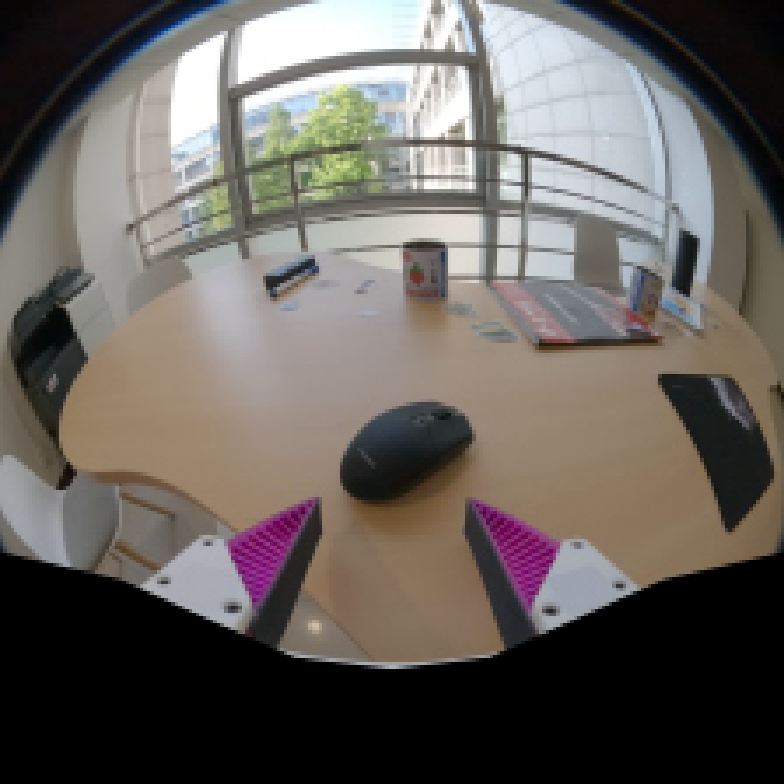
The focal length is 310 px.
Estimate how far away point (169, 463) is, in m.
0.246
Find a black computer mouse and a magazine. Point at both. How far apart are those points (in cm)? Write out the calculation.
Black computer mouse: at (404, 446), depth ≈ 21.2 cm
Magazine: at (561, 313), depth ≈ 40.7 cm
Offset across the image ≈ 29.6 cm
Depth offset = 40.7 - 21.2 = 19.5 cm
Straight-line distance = √(offset across the image² + depth offset²) = √(29.6² + 19.5²) = 35.4 cm
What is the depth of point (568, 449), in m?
0.233
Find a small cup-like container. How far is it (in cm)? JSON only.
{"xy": [425, 267], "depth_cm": 42.4}
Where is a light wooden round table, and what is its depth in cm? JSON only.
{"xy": [246, 386], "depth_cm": 33.1}
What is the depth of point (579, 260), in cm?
116.3
